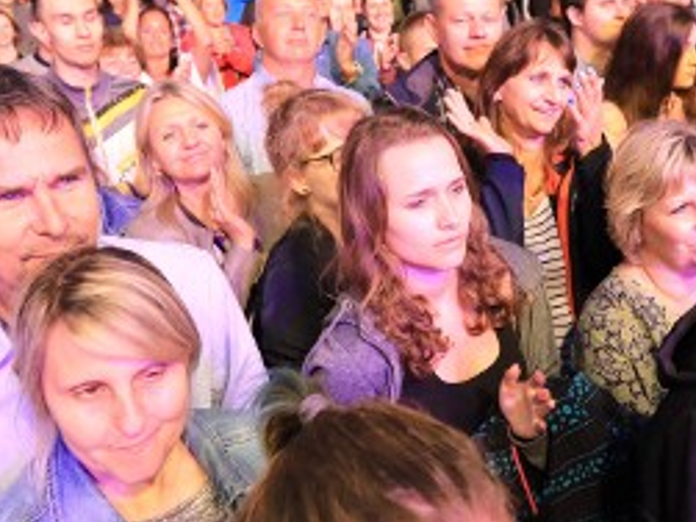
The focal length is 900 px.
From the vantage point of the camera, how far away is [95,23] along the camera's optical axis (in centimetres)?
578

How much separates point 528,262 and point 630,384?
664 millimetres

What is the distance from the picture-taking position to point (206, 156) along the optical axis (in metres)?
4.05

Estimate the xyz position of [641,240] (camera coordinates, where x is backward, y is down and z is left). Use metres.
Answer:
(-3.05, -0.07, -1.02)

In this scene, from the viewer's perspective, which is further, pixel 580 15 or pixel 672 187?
pixel 580 15

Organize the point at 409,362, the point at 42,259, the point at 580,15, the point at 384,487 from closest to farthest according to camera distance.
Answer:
the point at 384,487 < the point at 42,259 < the point at 409,362 < the point at 580,15

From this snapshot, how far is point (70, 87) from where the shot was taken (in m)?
5.88

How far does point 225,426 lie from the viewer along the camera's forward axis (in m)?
2.12

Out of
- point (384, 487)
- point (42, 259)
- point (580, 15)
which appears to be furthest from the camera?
point (580, 15)

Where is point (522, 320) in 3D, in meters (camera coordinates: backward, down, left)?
(-3.15, 0.21, -0.62)

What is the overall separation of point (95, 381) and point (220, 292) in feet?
2.93

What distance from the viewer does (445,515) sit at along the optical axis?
1387 mm

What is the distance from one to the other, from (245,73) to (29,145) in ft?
21.8

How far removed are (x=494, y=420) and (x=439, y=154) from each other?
839mm

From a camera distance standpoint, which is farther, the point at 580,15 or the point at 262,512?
the point at 580,15

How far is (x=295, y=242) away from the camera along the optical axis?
3434 millimetres

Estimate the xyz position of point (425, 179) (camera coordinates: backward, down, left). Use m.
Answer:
(-2.77, -0.25, -0.25)

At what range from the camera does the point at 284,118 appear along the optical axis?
3889 mm

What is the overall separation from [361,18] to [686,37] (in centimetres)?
678

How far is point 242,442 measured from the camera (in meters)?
2.09

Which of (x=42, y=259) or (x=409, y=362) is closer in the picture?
(x=42, y=259)

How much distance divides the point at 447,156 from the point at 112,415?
4.72 ft

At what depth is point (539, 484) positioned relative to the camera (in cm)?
269
